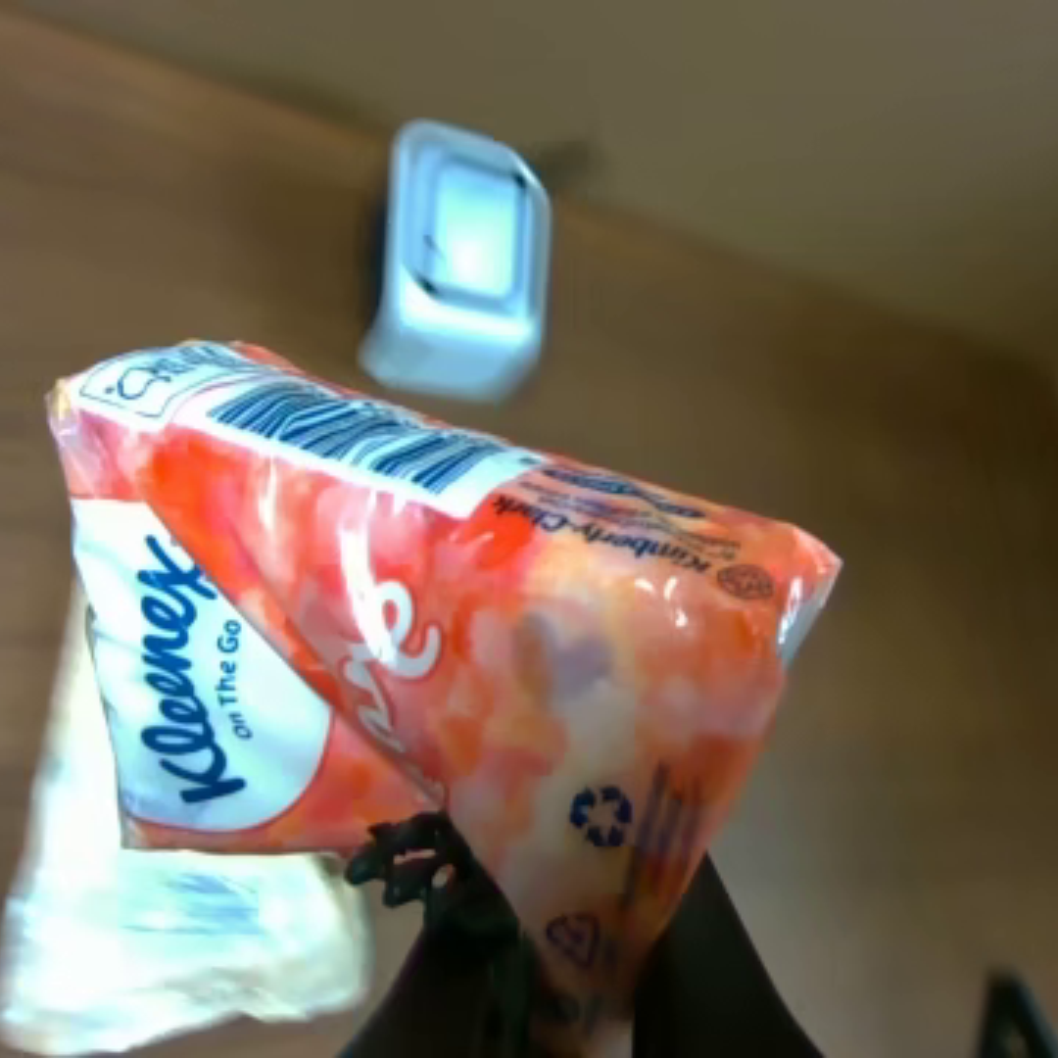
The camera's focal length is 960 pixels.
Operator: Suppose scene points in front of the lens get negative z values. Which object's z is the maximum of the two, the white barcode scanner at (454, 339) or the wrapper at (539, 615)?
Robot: The wrapper
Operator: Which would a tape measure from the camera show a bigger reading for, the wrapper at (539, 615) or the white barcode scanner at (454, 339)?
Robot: The white barcode scanner
